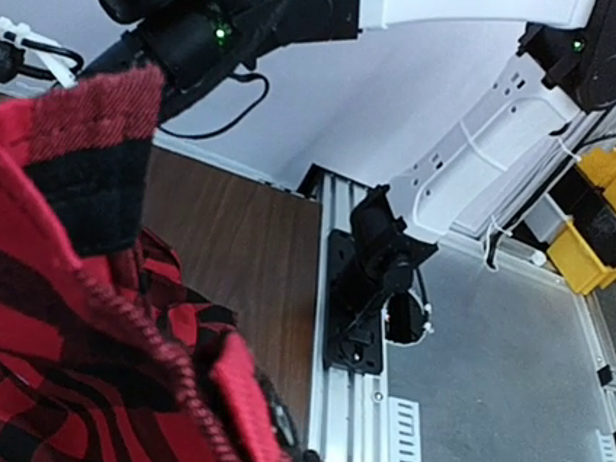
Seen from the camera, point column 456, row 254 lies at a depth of 0.72 metres.
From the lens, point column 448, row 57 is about 0.58 metres away.
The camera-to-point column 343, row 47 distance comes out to 0.58 metres.
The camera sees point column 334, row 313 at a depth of 0.54 metres.
